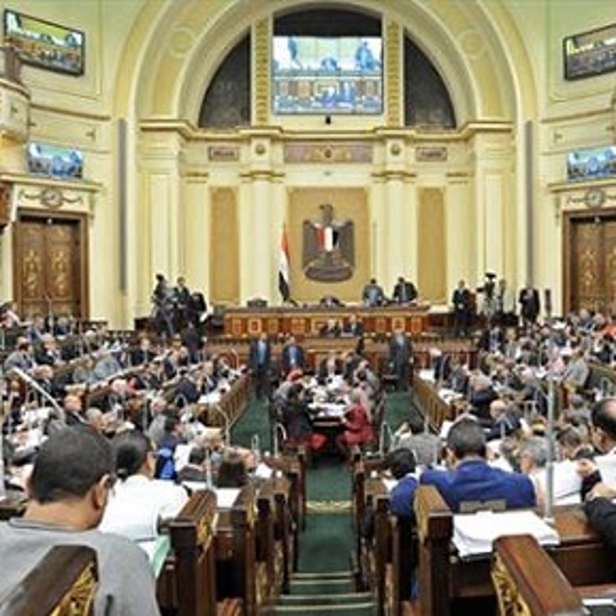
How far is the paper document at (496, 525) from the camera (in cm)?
307.6
